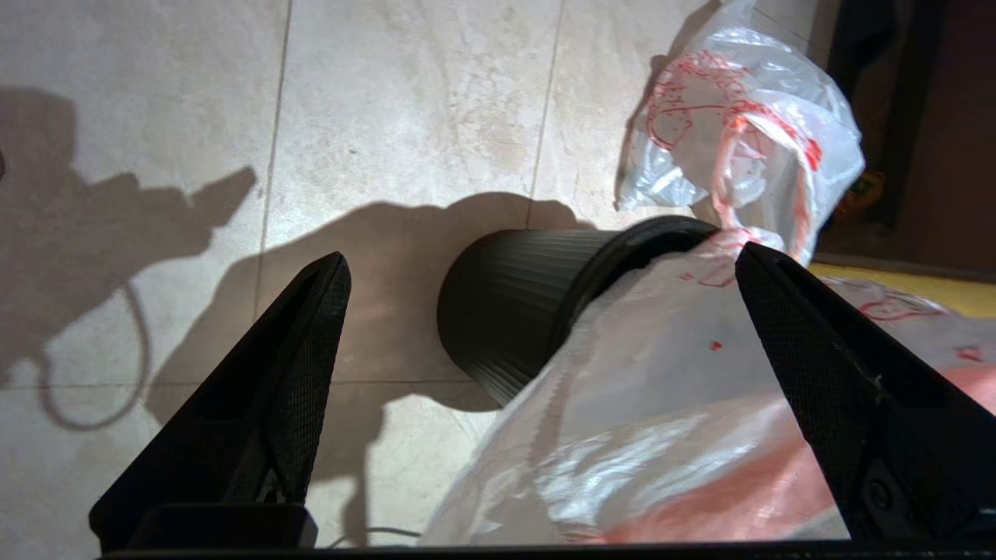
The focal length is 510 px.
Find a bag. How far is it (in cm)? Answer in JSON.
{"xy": [745, 134], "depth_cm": 57.6}
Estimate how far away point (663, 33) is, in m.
0.73
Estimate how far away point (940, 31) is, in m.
0.96
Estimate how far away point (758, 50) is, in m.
0.66
